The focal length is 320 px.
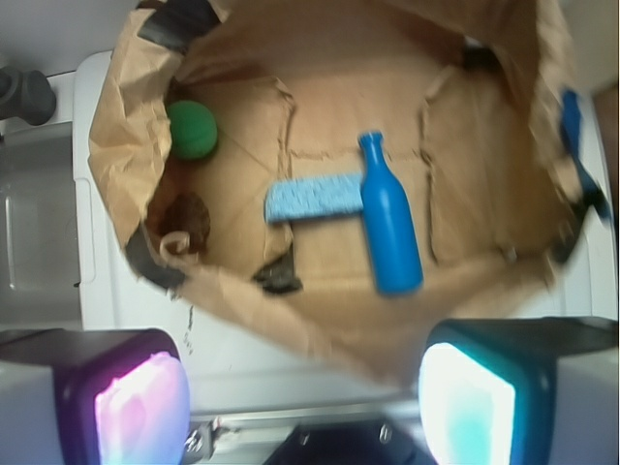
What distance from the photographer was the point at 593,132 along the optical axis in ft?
0.827

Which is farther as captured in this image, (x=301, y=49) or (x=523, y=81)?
(x=301, y=49)

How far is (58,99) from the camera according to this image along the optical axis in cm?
27.0

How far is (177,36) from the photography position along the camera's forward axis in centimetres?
14.4

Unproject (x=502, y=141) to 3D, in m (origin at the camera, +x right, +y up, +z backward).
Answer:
(0.161, 0.074, -0.239)

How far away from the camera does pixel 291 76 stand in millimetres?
249

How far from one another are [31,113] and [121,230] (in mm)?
221

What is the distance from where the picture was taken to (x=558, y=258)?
130 mm

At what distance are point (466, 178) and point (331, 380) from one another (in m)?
0.188

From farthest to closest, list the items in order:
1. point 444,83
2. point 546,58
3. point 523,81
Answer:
point 444,83, point 523,81, point 546,58

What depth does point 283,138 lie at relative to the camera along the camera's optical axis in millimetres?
244

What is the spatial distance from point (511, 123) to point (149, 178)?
0.843 feet

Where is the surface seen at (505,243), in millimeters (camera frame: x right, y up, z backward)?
(160, -5, -236)

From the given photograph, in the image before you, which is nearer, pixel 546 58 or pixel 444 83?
pixel 546 58

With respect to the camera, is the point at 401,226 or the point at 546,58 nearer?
the point at 546,58

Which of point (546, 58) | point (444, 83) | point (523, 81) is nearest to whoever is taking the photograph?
point (546, 58)

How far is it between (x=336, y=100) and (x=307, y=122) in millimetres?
29

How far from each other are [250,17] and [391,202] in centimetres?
16.2

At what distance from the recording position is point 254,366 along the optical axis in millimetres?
243

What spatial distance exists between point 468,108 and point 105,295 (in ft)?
1.059

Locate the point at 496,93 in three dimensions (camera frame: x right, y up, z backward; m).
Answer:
(0.157, 0.112, -0.237)

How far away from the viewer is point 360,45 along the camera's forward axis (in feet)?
0.806

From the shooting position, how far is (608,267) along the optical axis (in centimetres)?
24.5
